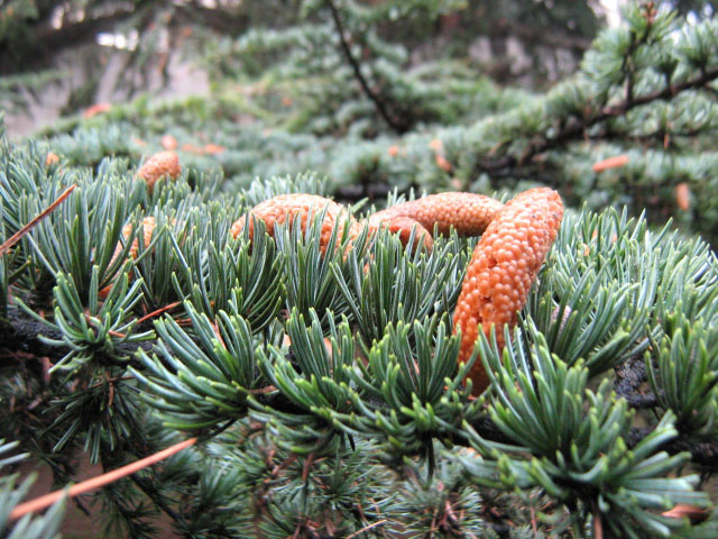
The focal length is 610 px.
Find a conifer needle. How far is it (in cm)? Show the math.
Pixel: (95, 481)
Edges: (10, 517), (196, 440)
Size in pixels = √((196 - 10)² + (517 - 440)²) = 201 px
Actual size ≈ 3.5 cm
Distance from the camera = focal length × actual size / size in pixels = 610 × 3.5 / 201 = 10.6 cm
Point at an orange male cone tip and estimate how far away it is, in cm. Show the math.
Pixel: (505, 271)
Edges: (473, 392), (543, 188)
Size in pixels = √((543 - 473)² + (392 - 188)²) = 216 px
Actual size ≈ 4.5 cm
Distance from the camera = focal length × actual size / size in pixels = 610 × 4.5 / 216 = 12.7 cm
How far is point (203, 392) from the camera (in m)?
0.118
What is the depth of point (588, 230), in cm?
17.9
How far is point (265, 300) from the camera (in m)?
0.143
